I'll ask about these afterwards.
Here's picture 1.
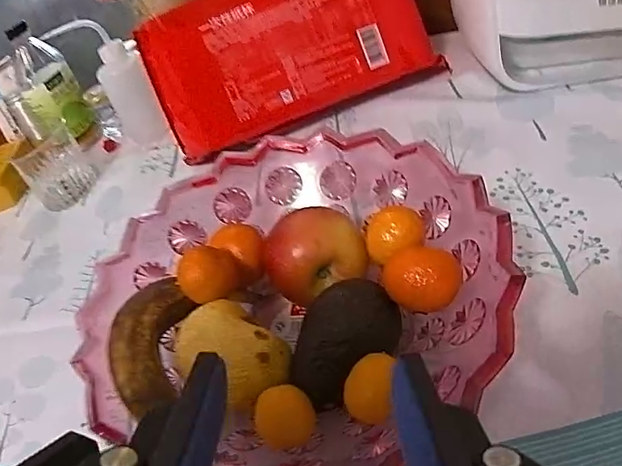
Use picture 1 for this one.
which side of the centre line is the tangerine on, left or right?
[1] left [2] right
[2] right

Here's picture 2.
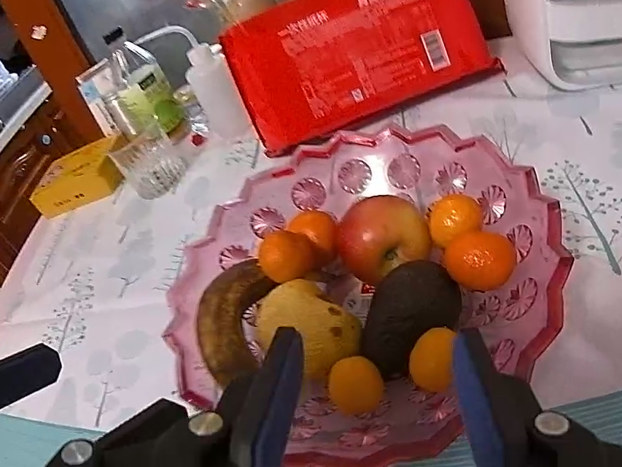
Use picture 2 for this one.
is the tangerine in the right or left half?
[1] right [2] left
[1] right

